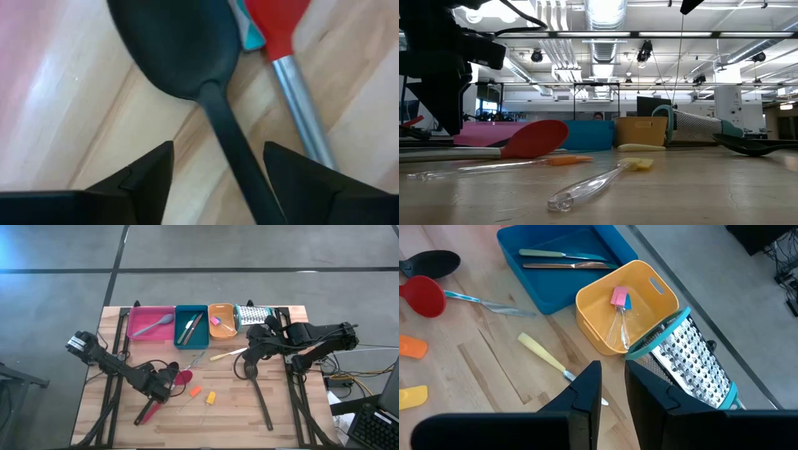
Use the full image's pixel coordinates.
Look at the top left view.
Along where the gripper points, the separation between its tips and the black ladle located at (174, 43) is 4.0 cm.
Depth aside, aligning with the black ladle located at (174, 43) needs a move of 2.7 cm to the left and 5.4 cm up.
